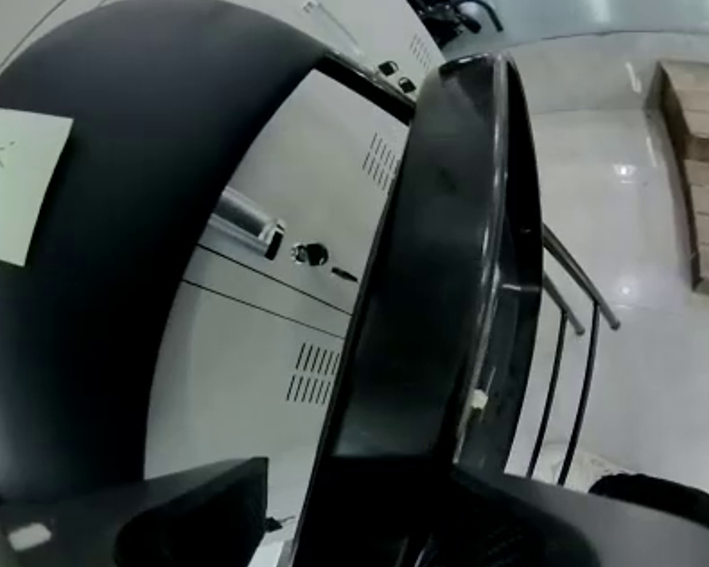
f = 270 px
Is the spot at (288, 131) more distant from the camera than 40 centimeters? No
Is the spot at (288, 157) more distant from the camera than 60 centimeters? No
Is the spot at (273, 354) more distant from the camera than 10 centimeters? Yes
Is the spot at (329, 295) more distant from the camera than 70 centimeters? No
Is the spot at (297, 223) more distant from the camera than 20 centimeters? Yes
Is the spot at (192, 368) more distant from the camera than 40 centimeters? No
